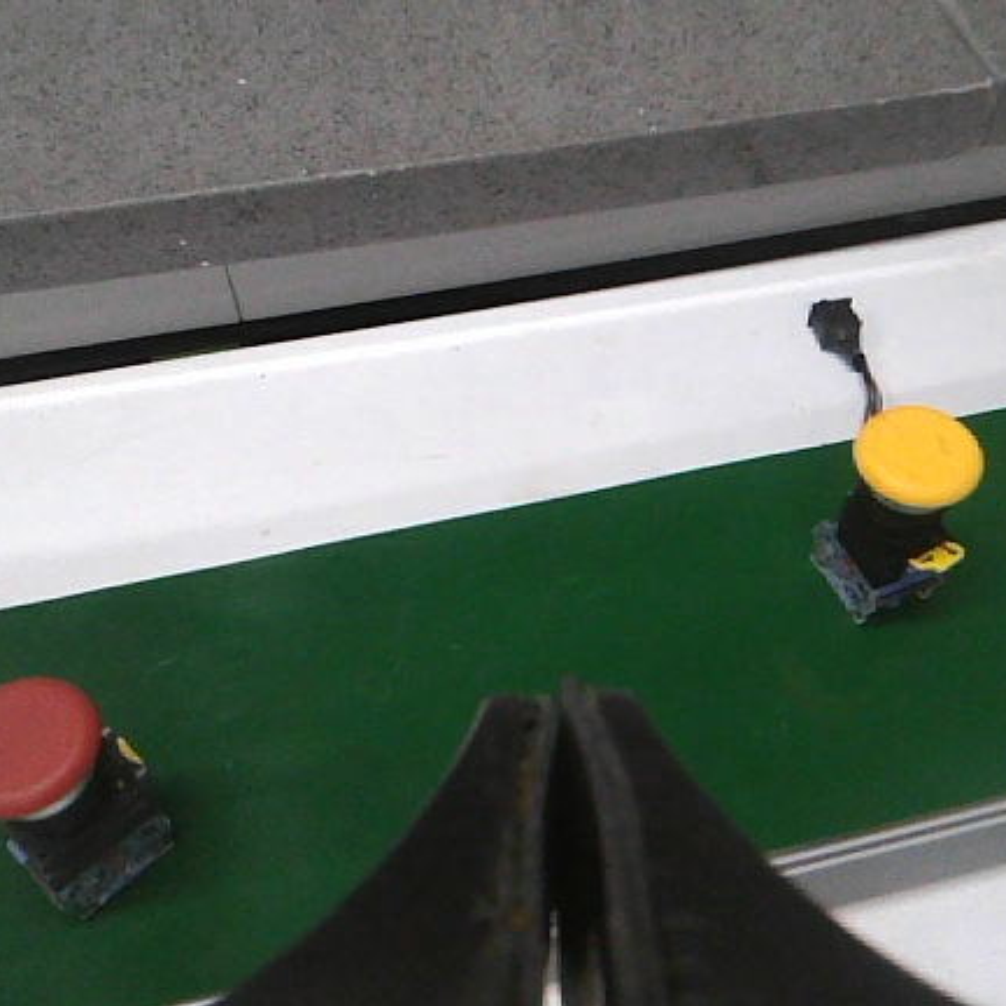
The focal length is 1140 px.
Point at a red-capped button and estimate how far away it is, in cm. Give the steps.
Location: (19, 755)
Edges: (20, 681), (20, 816)
Size in the image = 816 - 681 = 135 px
Physical size: about 3.4 cm
Depth = focal length * physical size / size in the image = 1140 * 3.4 / 135 = 28.7 cm
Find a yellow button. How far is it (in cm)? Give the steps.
Location: (918, 459)
Edges: (855, 457), (983, 457)
Size in the image = 983 - 855 = 128 px
Physical size: about 3.7 cm
Depth = focal length * physical size / size in the image = 1140 * 3.7 / 128 = 33.0 cm
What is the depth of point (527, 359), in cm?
56.6
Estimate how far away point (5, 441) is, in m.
0.531
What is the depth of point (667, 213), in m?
0.576
